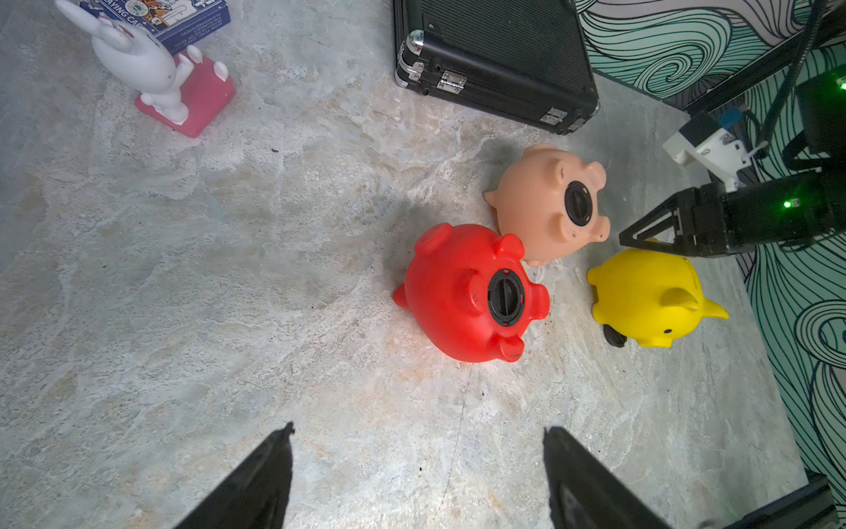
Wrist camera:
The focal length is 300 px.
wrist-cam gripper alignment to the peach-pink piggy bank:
12.7 cm to the right, then 1.6 cm up
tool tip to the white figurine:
28.2 cm
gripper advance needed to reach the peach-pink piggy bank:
22.9 cm
